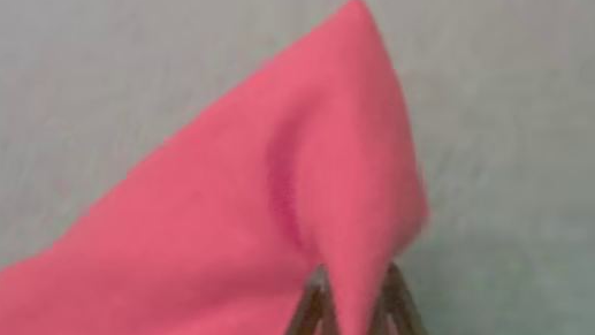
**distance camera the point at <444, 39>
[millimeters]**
Estimated at 201 millimeters.

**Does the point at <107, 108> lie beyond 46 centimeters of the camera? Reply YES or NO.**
NO

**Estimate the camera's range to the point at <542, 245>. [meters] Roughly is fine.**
Around 0.15 meters.

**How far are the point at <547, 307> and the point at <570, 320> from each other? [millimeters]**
approx 6 millimeters

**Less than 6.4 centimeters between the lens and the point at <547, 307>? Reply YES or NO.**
NO

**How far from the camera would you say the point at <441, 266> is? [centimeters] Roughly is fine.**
About 16 centimeters.

